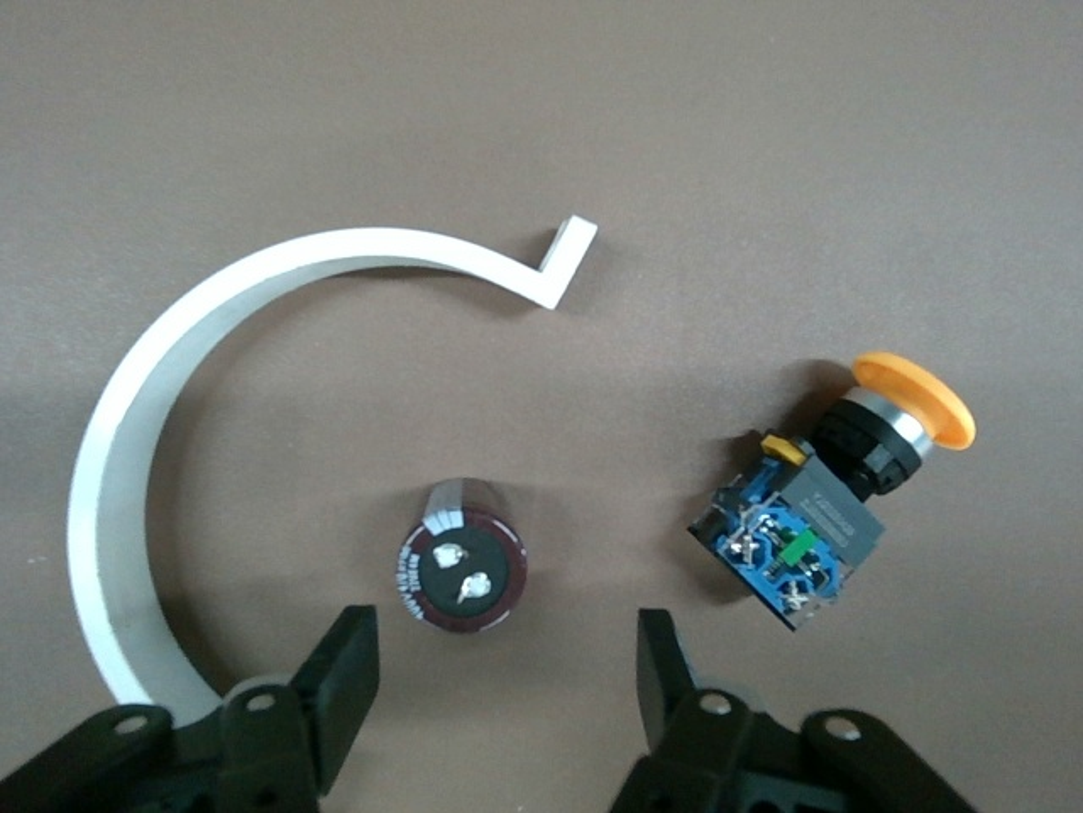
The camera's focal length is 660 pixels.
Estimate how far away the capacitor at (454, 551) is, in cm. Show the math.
Real size ~ 2.9 cm
Endpoints: (412, 529), (522, 588)
Size in pixels = sqrt((522 - 412)**2 + (588 - 529)**2) = 125 px
Depth = focal length * real size / size in pixels = 660 * 2.9 / 125 = 15.3 cm
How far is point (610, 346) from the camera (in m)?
0.20
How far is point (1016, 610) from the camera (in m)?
0.22
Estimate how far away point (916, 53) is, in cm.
20.5
